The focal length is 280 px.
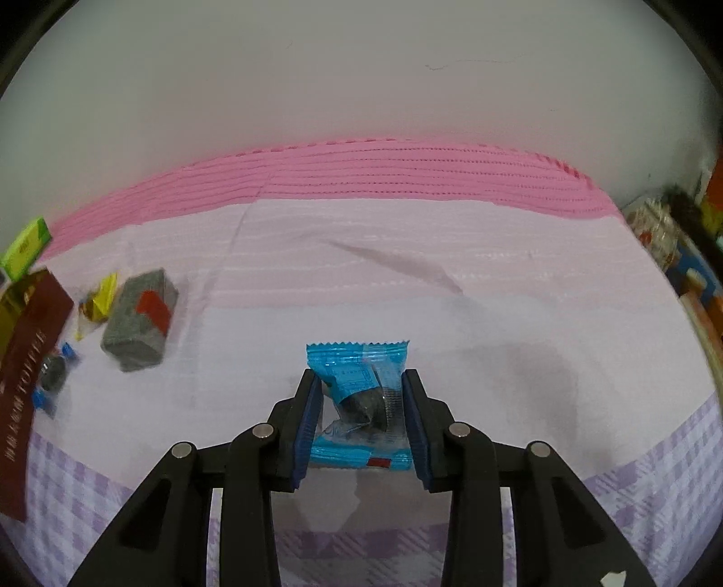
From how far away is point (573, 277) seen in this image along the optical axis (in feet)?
0.558

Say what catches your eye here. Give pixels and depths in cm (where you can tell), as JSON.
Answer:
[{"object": "small blue-wrapped candy", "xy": [52, 375]}, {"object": "blue snack packet", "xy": [362, 402], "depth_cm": 9.6}, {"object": "grey block", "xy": [140, 325], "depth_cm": 11.8}, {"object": "yellow candy", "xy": [97, 303]}]

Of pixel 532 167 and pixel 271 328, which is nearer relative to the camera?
pixel 271 328

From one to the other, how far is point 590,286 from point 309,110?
36.0 centimetres

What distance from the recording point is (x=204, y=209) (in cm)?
23.6

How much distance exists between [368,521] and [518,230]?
0.766 ft

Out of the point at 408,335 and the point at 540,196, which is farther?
the point at 540,196

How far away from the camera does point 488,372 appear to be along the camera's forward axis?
0.413 ft

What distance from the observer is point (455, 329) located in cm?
14.3

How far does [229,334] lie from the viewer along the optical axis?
5.61 inches

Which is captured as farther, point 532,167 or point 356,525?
point 532,167

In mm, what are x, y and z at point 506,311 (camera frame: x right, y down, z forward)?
(87, 3, 149)

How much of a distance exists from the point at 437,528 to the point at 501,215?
9.49 inches

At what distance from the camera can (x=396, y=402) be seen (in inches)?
3.95

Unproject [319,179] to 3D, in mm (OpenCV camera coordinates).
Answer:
(-41, -129, 258)

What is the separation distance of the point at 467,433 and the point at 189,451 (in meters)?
0.082

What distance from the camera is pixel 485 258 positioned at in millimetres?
181

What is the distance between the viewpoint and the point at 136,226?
23.1 cm
